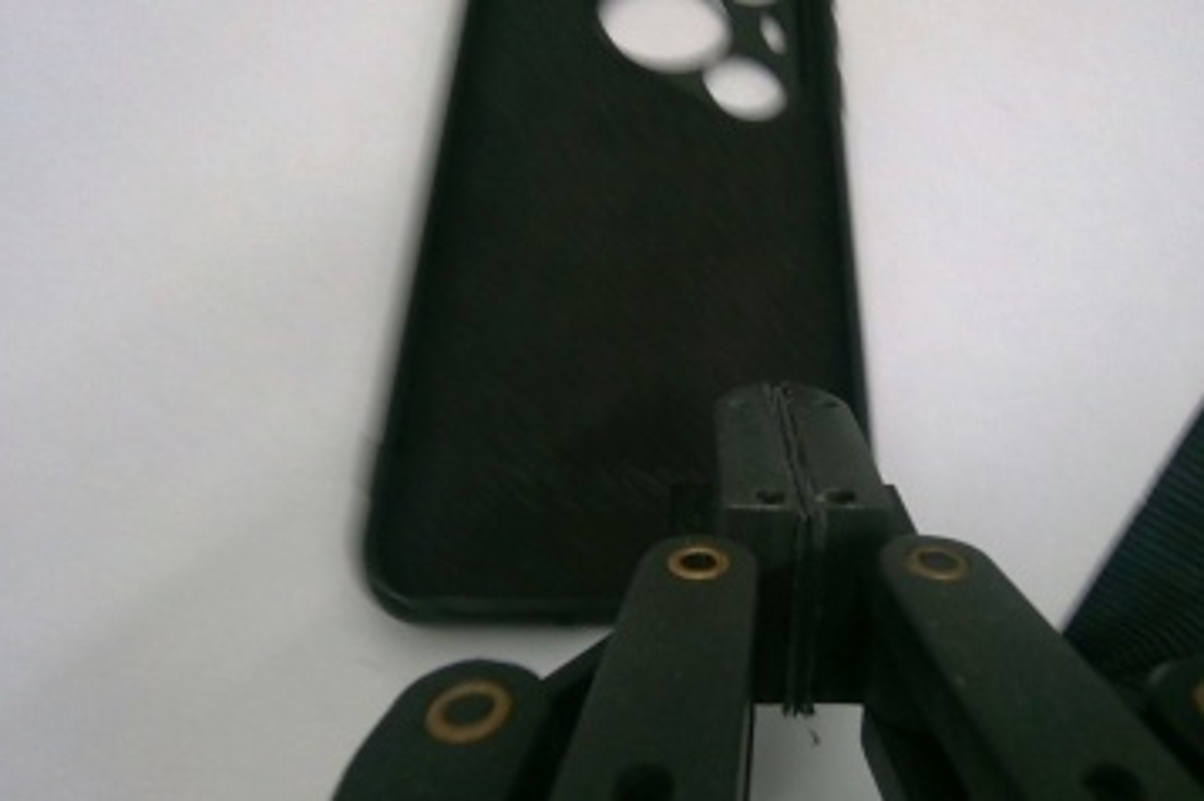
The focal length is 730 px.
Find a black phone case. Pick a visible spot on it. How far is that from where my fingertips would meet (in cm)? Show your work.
Where the fingertips would meet: pixel (763, 452), depth ≈ 11.4 cm
Black phone case: pixel (633, 284), depth ≈ 13.6 cm
Forward = object depth − fingertip depth = 13.6 − 11.4 = 2.2 cm
Right of the fingertips ≈ -2.2 cm
Down from the fingertips ≈ -3.0 cm
Distance = √(forward² + right² + down²) = √(2.2² + (-2.2)² + (-3.0)²) = 4.3 cm
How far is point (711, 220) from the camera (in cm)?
14.4
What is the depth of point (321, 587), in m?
0.109
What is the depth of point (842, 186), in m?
0.151
